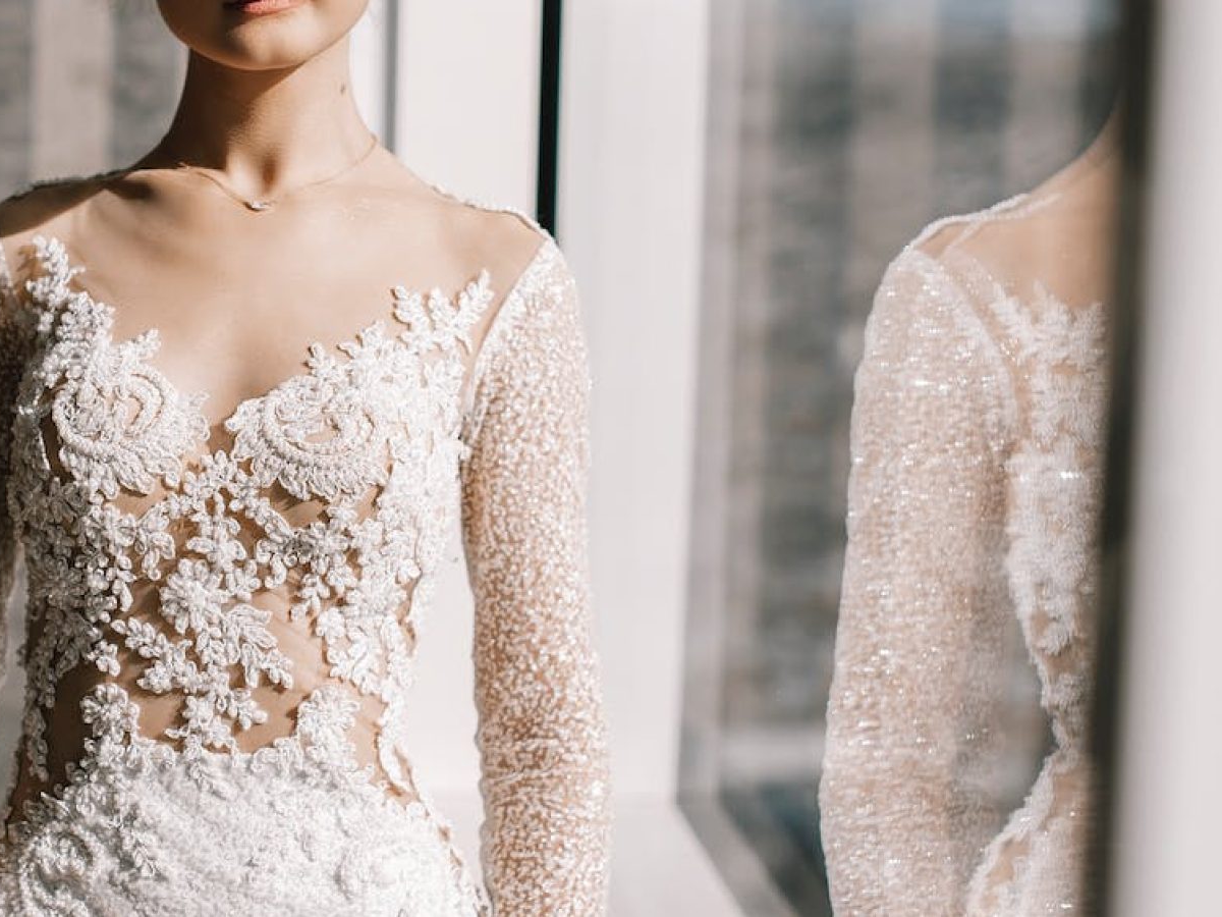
Estimate the camera's range to the thin gold necklace at (x=277, y=194).
(A) 606 cm (B) 305 cm (C) 154 cm (D) 1203 cm
Answer:
(C)
What depth would a depth sensor at the camera report for point (x=196, y=739)?
(A) 154 cm (B) 296 cm (C) 571 cm
Answer:
(A)
How far is point (x=535, y=740) from me, looking through this camera?
(A) 54 cm (B) 257 cm (C) 153 cm (D) 91 cm
Answer:
(C)
How far back from the lens is point (x=167, y=471)?
(A) 273 cm (B) 498 cm (C) 150 cm
Answer:
(C)
